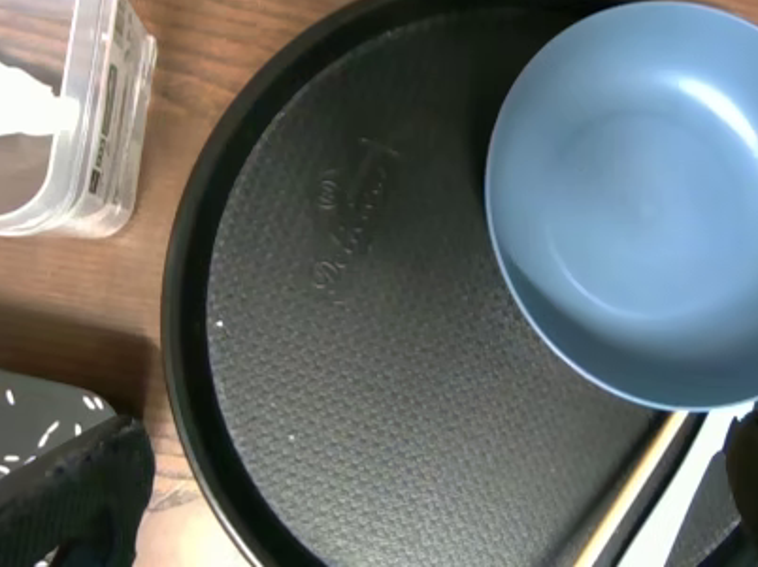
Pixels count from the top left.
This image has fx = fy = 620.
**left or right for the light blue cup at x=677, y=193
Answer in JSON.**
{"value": "right"}

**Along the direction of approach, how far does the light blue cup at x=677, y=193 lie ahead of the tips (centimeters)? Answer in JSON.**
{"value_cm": 24.8}

